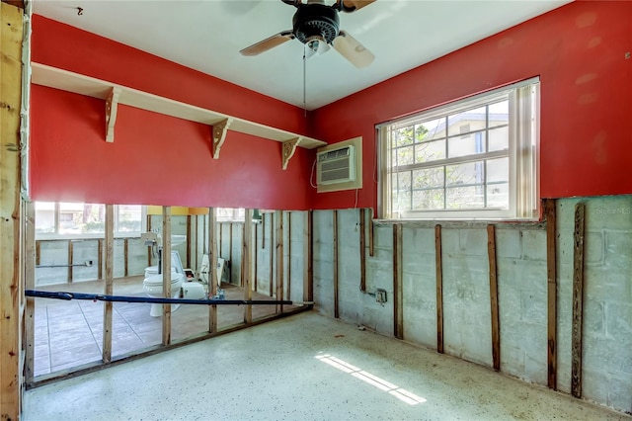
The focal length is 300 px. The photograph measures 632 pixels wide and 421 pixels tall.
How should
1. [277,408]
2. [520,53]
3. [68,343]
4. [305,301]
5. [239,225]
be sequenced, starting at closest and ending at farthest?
[277,408]
[520,53]
[68,343]
[305,301]
[239,225]

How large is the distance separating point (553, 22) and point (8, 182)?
339 cm

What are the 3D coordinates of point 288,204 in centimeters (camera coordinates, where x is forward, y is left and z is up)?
(382, 35, 8)

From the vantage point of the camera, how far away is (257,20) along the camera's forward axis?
2242mm

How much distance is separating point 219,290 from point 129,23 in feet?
12.3

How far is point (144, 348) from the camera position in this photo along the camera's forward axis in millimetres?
2787

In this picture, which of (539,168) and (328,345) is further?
(328,345)

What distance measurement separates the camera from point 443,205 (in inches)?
111

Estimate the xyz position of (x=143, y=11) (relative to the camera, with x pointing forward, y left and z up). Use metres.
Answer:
(2.16, 1.26, 1.45)

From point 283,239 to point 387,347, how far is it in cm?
212

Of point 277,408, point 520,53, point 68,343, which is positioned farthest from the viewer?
point 68,343

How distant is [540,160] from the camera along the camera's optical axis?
2.22m

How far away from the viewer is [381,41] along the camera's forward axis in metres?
2.48

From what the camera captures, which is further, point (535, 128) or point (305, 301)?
point (305, 301)

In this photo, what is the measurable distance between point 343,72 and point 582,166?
7.02ft

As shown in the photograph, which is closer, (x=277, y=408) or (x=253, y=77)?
(x=277, y=408)

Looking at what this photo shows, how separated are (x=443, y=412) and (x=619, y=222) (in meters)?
1.68

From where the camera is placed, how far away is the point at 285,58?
9.04 feet

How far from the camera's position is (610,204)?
1945 mm

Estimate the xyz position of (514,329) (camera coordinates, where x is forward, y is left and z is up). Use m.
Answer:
(2.34, -1.57, -0.94)

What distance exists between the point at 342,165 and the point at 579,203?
7.16ft

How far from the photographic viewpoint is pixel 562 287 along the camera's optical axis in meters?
2.12

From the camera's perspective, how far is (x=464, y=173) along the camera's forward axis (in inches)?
106
